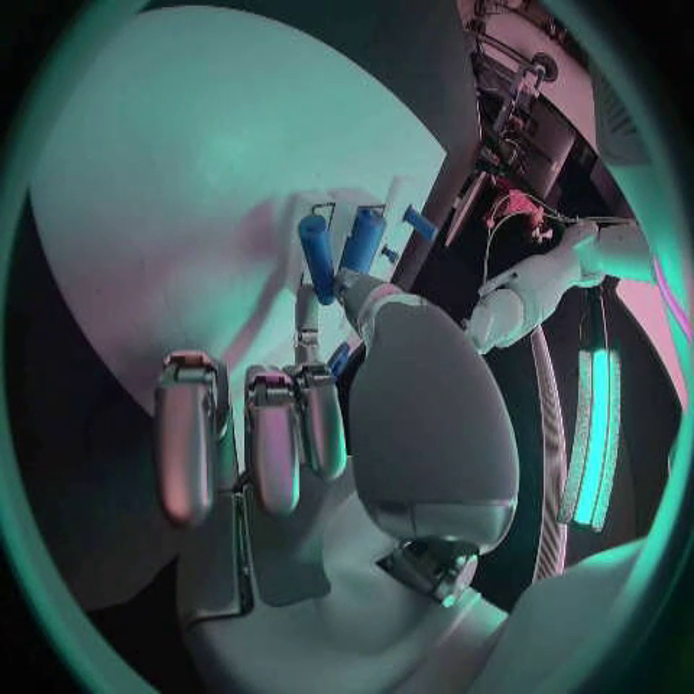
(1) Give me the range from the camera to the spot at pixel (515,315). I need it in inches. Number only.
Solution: 10.0
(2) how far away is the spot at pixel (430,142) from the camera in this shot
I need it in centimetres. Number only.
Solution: 15.9
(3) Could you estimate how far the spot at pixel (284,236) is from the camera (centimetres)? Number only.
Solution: 10.2
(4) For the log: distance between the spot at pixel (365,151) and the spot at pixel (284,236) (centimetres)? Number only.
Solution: 7.4
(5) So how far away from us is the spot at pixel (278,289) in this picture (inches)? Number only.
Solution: 4.9
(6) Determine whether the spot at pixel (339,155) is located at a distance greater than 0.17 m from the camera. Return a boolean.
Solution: false
